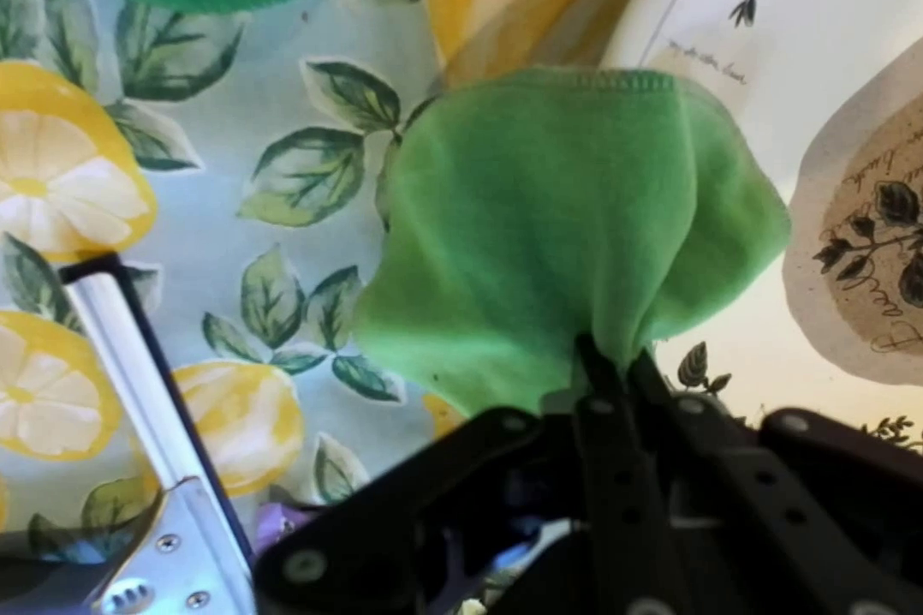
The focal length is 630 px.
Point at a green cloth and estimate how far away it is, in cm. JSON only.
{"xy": [587, 213], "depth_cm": 14.3}
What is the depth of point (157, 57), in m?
0.205
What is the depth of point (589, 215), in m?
0.143
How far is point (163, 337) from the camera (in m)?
0.251
